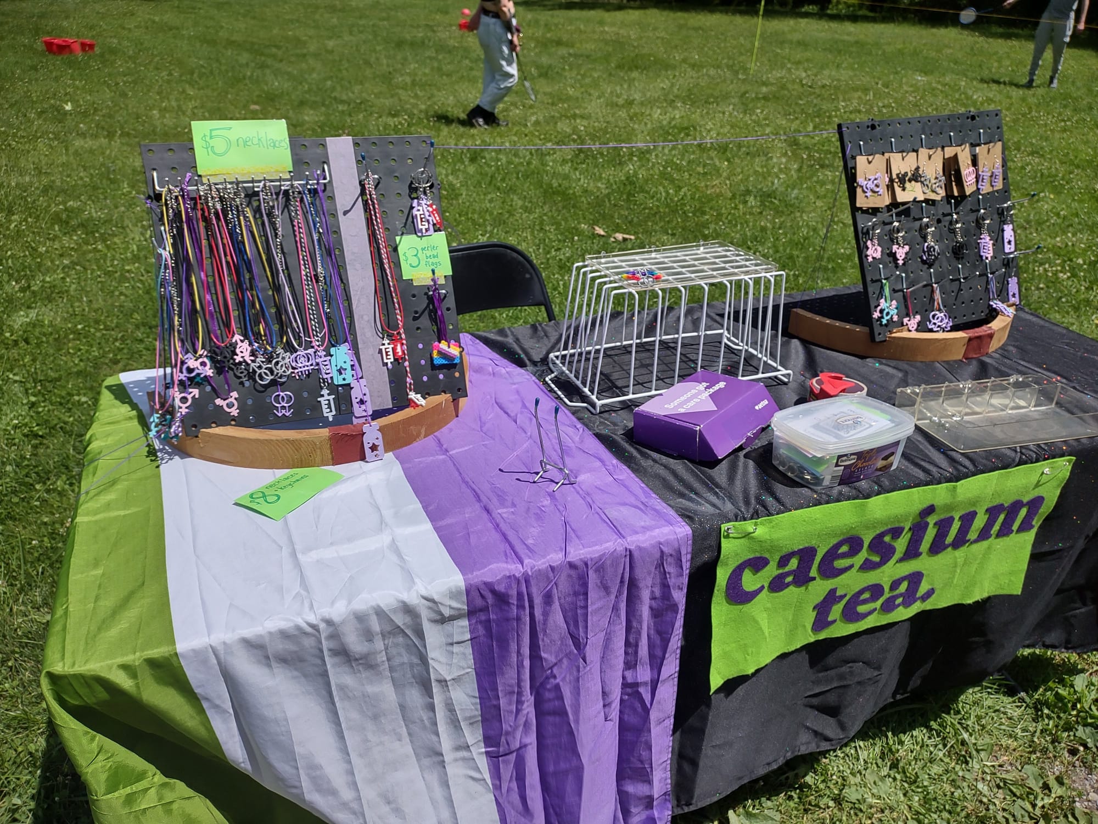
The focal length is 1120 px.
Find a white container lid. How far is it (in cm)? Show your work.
Location: (842, 424)
Opposite edges: (773, 426), (913, 422)
Span in the image = sqrt((913 - 773)^2 + (426 - 422)^2) = 140 px
Physical span ≈ 17.7 cm
Distance = focal length * physical span / span in the image = 1120 * 17.7 / 140 = 141.6 cm
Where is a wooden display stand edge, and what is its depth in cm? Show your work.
Location: (319, 439)
Opposite edges: (179, 450), (460, 411)
Span in the image = sqrt((460 - 179)^2 + (450 - 411)^2) = 284 px
Physical span ≈ 35.2 cm
Distance = focal length * physical span / span in the image = 1120 * 35.2 / 284 = 138.8 cm
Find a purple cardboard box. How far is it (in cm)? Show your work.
Location: (704, 416)
Opposite edges: (632, 429), (776, 404)
Span in the image = sqrt((776 - 632)^2 + (429 - 404)^2) = 146 px
Physical span ≈ 18.9 cm
Distance = focal length * physical span / span in the image = 1120 * 18.9 / 146 = 145.0 cm
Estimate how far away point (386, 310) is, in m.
1.437
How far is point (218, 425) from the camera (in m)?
1.378
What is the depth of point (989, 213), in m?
1.785
